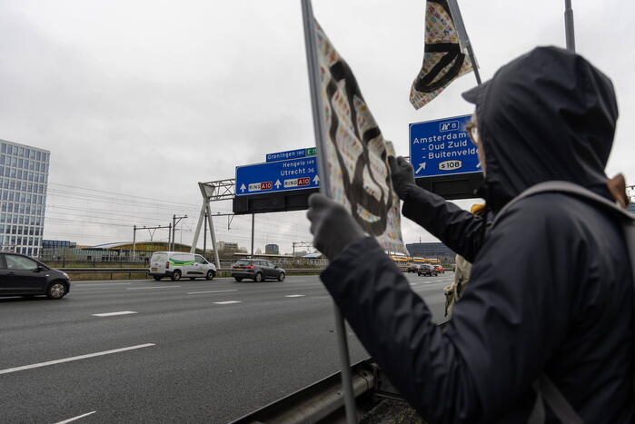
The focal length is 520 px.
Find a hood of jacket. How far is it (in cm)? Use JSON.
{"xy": [545, 123], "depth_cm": 99.8}
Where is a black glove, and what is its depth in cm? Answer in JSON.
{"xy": [332, 226], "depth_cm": 103.8}
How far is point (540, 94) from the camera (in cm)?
101.0
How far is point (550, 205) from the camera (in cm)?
93.0
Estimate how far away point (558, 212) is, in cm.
92.1
